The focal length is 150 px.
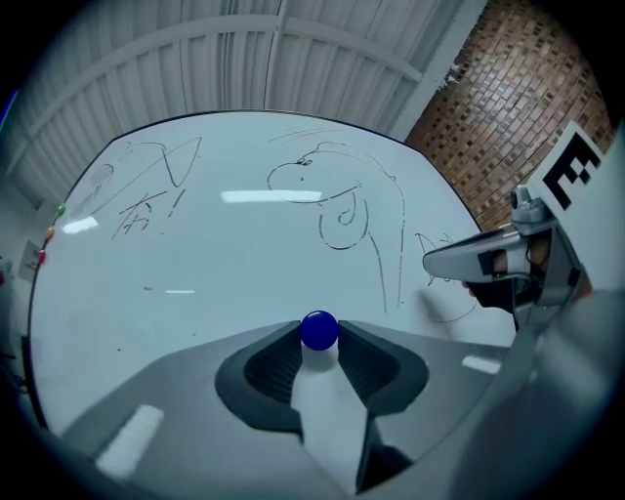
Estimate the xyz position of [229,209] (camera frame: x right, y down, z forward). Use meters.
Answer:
(-0.097, -0.045, 0.150)

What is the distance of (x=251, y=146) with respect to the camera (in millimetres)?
214

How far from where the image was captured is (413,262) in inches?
7.22

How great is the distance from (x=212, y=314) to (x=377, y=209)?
24.2cm

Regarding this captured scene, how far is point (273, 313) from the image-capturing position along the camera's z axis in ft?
0.38

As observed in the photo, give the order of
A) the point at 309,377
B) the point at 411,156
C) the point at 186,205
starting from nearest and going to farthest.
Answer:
the point at 309,377, the point at 186,205, the point at 411,156

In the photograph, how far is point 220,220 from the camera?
0.14 m

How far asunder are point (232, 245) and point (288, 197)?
8.9cm

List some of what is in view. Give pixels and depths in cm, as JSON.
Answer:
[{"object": "small round blue magnet", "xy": [319, 330], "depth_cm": 10.1}]

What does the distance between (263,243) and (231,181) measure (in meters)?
0.11

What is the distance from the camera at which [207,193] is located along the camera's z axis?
0.15 m

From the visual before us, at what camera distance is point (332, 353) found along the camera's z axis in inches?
4.38

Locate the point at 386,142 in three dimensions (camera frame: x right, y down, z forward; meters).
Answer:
(0.247, -0.371, 0.415)

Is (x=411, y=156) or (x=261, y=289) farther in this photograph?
(x=411, y=156)

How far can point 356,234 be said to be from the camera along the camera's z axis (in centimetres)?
17.8

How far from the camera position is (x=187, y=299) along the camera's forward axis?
0.10 m

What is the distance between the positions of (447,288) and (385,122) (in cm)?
202.2

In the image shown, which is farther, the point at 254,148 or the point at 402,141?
the point at 402,141
